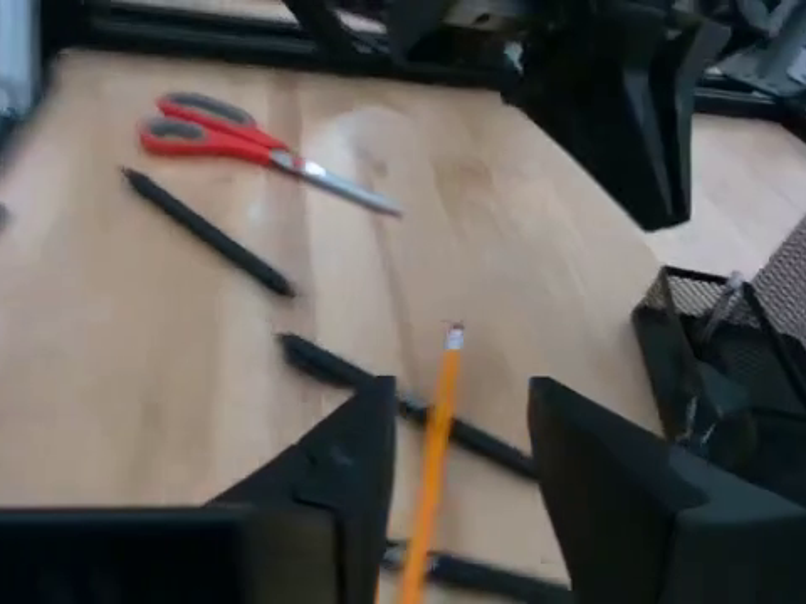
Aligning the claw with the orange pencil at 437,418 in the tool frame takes 0.1 inches right and 3.1 inches down.
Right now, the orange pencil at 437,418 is 5.4 inches from the gripper tips.
